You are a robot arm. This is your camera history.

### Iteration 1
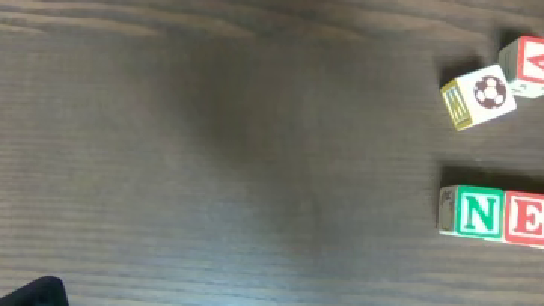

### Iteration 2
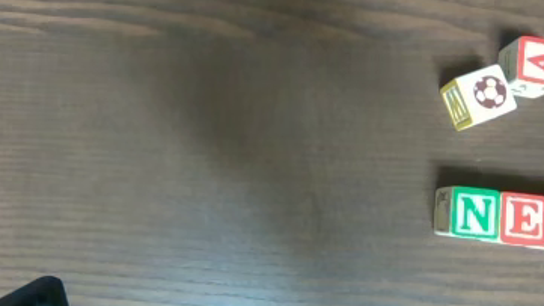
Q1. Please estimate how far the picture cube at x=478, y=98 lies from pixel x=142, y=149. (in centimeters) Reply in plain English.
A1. 21.1 centimetres

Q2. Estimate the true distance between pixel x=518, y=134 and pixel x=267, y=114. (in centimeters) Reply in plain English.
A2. Straight line: 16.8 centimetres.

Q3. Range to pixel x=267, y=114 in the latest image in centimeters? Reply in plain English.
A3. It's about 31.9 centimetres away.

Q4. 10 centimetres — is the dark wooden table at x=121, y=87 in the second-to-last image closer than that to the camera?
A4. No

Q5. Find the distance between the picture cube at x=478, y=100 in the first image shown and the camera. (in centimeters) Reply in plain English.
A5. The picture cube at x=478, y=100 in the first image shown sits about 28.9 centimetres away.

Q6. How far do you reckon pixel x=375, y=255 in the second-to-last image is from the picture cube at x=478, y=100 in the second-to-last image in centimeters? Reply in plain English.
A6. 11.5 centimetres or so.

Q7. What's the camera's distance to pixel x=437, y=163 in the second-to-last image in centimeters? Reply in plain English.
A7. About 31.5 centimetres from the camera.

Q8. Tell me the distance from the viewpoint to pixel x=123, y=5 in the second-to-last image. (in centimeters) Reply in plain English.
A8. 32.9 centimetres from the camera.

